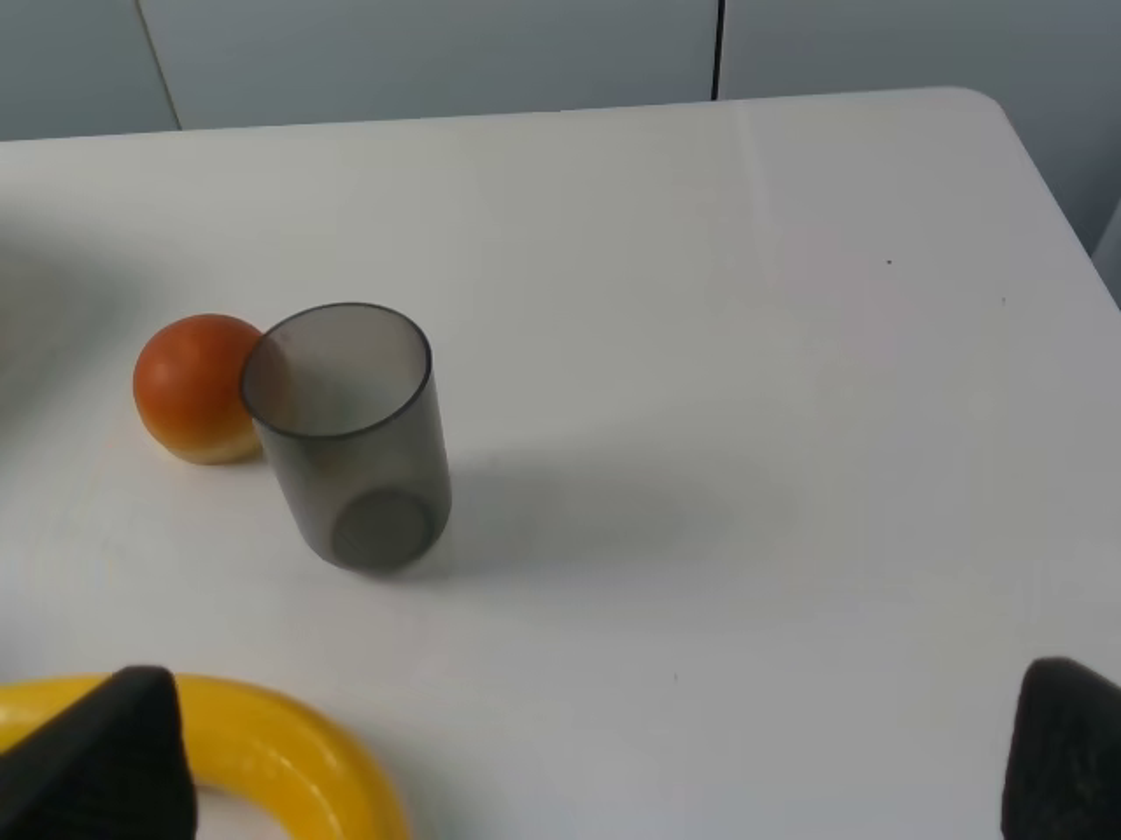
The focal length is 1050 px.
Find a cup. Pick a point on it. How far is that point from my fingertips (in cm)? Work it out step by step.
Where the fingertips would meet: at (597, 698), depth ~ 12.0 cm
Cup: at (351, 440), depth ~ 36.7 cm
Forward = object depth - fingertip depth = 36.7 - 12.0 = 24.7 cm
Right of the fingertips ~ -7.6 cm
Down from the fingertips ~ -2.6 cm
Distance = sqrt(forward**2 + right**2 + down**2) = sqrt(24.7**2 + (-7.6)**2 + (-2.6)**2) = 26.0 cm
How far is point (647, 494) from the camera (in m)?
0.464
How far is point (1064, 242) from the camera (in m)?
0.572
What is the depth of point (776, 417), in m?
0.493
